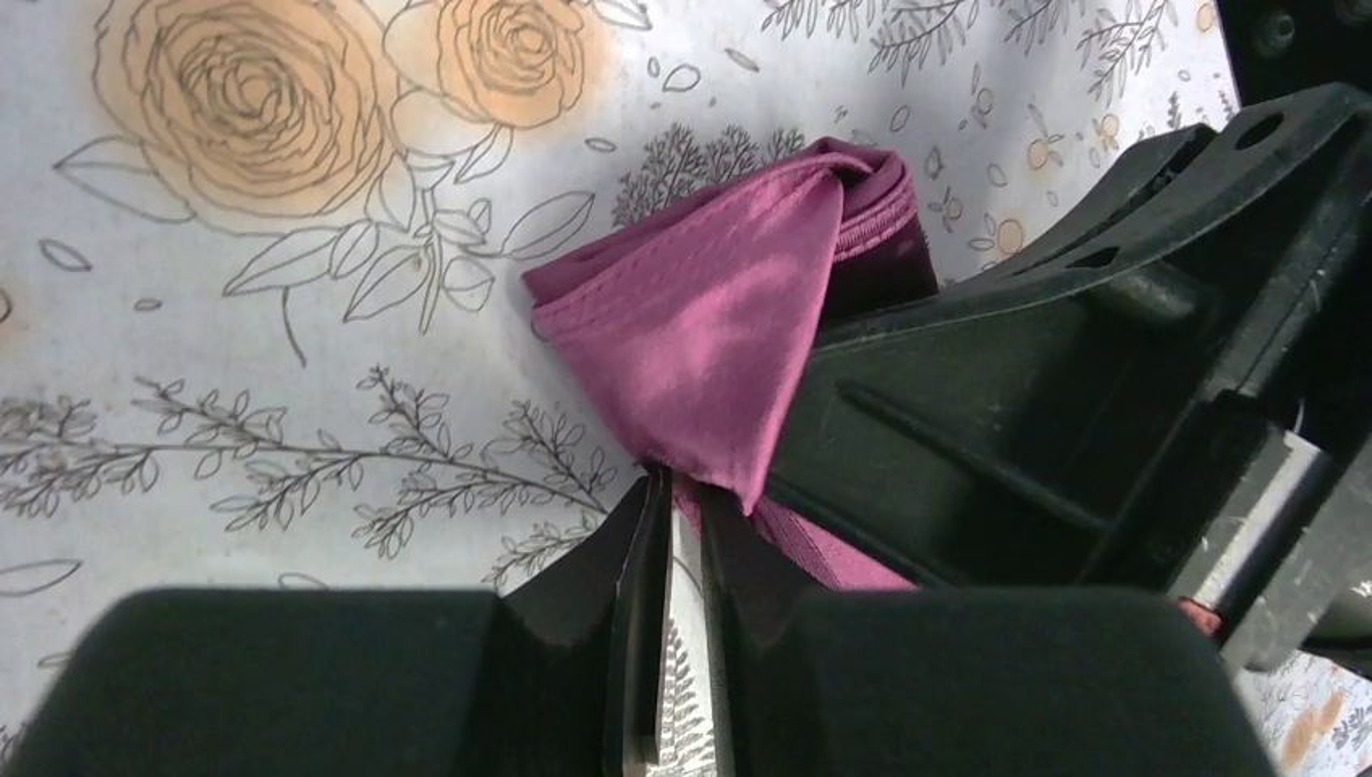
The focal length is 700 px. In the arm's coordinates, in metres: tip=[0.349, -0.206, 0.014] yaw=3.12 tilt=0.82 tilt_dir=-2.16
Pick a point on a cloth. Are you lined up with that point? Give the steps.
Cloth: pixel (678, 308)
Where the gripper would land if lowered vertically: (679, 483)
Error right in the image ≈ -0.010 m
Error up in the image ≈ 0.039 m
Image right, in the arm's axes = (cos(yaw), sin(yaw)) = (cos(3.12), sin(3.12)) = (-1.000, 0.022)
Image up, in the arm's axes = (-sin(yaw), cos(yaw)) = (-0.022, -1.000)
Move = error right × image right + error up × image up = -0.010 × (-1.000, 0.022) + 0.039 × (-0.022, -1.000) = (0.009, -0.039) m
Goal = tip + move = (0.349, -0.206) + (0.009, -0.039) = (0.358, -0.245) m
Length of the move = √(0.009² + (-0.039)²) = 0.040 m
Lined up (within 0.02 m)? 0.040 ≥ 0.02, so no
